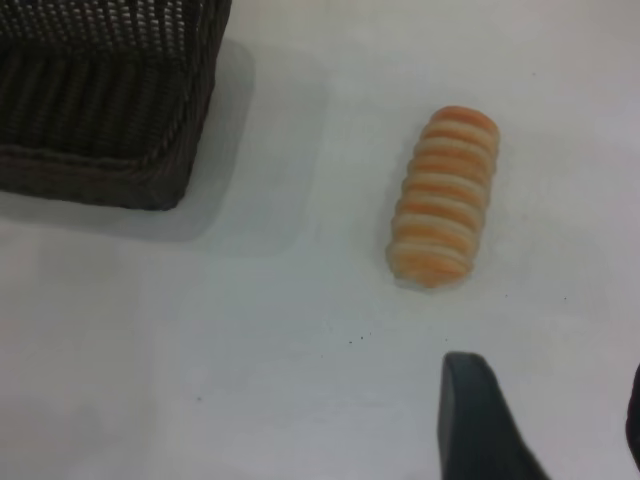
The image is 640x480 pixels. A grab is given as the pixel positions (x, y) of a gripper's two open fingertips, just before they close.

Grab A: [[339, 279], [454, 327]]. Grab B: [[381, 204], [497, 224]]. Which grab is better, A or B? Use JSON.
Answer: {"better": "B", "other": "misses"}

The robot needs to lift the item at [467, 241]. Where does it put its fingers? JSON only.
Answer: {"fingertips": [[386, 188], [499, 215]]}

